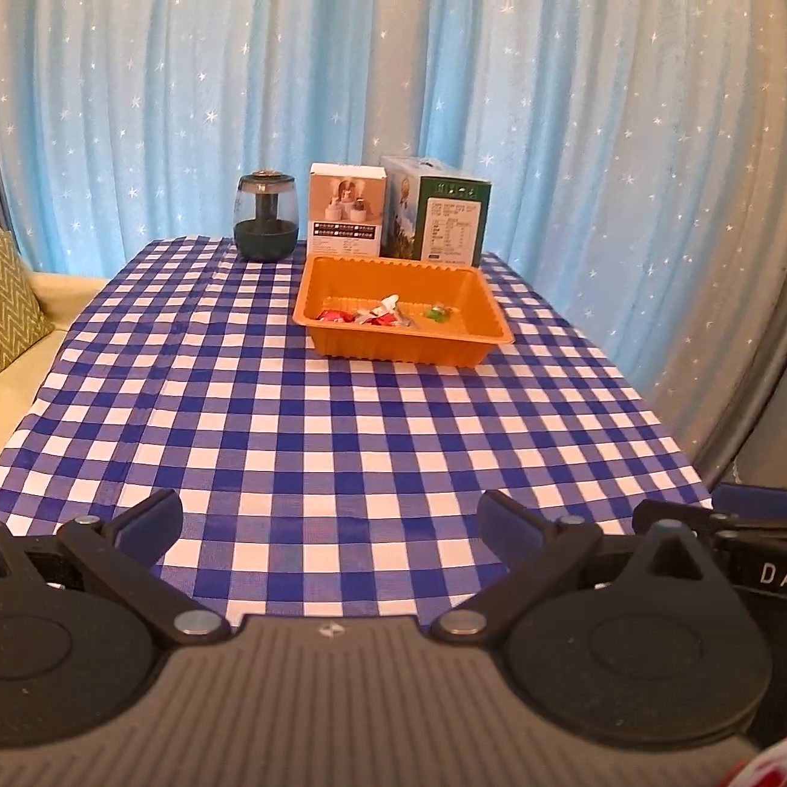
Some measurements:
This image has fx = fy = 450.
Query: Planning a pinch grasp on the orange plastic tray at [334, 283]: how wide is it?
Result: Roughly 27.2 centimetres.
Query: dist the orange plastic tray at [334, 283] to the green carton at [434, 220]?
Result: They're about 19.6 centimetres apart.
